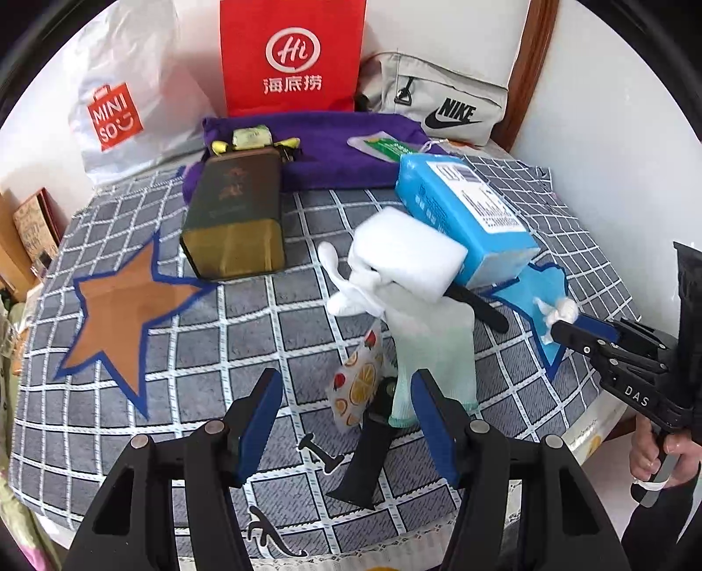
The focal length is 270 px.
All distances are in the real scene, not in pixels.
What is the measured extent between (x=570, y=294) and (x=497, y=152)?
0.434m

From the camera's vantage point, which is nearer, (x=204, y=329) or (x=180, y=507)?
(x=180, y=507)

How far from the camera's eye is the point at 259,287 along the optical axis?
0.699 ft

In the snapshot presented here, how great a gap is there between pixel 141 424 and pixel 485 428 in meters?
0.209

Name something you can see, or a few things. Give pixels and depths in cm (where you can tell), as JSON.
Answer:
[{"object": "black stand", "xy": [364, 461], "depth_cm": 15.1}, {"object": "white sponge block", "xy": [413, 255], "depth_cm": 18.5}, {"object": "white plastic bag", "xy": [123, 97]}, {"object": "dark gold tin", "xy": [233, 215], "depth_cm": 17.2}, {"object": "grey waist bag", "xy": [443, 101], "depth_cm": 37.8}, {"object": "grey checked bedcover", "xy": [263, 330], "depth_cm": 19.3}]

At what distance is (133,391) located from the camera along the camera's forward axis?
150mm

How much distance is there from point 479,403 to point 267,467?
0.519 ft

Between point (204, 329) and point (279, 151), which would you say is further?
point (279, 151)

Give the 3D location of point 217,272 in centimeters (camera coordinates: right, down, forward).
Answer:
(-10.8, -2.8, 20.7)

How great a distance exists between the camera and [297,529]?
121 mm

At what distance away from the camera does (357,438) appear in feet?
0.525

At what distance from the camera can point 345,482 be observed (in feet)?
0.471

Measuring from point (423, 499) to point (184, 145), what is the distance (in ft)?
1.673

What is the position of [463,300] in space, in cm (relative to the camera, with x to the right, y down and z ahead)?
(10.1, -0.4, 21.8)

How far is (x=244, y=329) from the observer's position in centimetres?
19.2

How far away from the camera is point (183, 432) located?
0.144 metres

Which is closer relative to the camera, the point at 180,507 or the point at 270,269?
the point at 180,507

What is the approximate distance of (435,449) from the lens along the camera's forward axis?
3.00 inches
